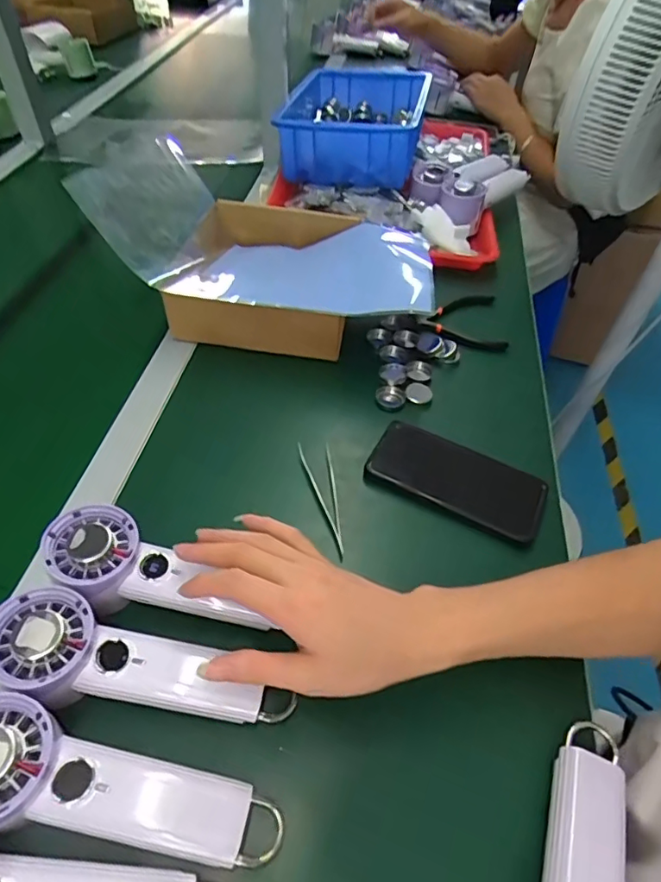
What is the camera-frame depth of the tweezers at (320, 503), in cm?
47.0
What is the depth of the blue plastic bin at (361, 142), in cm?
84.0
